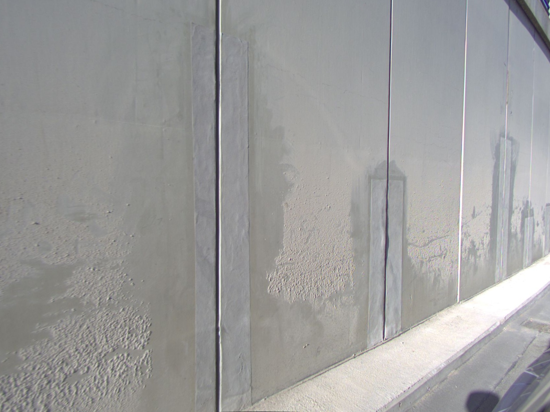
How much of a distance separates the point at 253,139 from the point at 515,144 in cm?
621

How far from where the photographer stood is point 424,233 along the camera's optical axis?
4.01 meters

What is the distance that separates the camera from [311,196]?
2658 millimetres

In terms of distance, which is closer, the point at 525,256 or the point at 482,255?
the point at 482,255

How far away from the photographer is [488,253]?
5.63 m

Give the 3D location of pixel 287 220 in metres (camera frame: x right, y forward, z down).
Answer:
(0.09, 2.46, 0.10)

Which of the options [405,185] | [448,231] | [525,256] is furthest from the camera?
[525,256]

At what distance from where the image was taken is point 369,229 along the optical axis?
3.23m

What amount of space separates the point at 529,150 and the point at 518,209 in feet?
4.39

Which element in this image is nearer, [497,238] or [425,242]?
[425,242]

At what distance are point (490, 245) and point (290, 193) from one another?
461cm

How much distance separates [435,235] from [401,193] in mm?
992

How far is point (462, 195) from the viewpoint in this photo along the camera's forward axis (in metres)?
4.77

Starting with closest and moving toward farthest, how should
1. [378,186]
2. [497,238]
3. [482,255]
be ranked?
[378,186] < [482,255] < [497,238]

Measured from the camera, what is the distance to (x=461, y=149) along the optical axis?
4703mm

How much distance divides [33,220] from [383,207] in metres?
2.86

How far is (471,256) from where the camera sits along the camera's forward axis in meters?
5.06

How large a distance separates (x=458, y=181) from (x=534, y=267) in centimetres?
419

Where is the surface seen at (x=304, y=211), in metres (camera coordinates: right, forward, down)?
(0.22, 2.60, 0.04)

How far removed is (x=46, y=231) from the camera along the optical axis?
1.45m

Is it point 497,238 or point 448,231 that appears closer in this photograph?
point 448,231

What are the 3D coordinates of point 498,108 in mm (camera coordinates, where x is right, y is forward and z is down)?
(3610, 5649, -1519)

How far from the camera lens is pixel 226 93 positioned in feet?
6.63
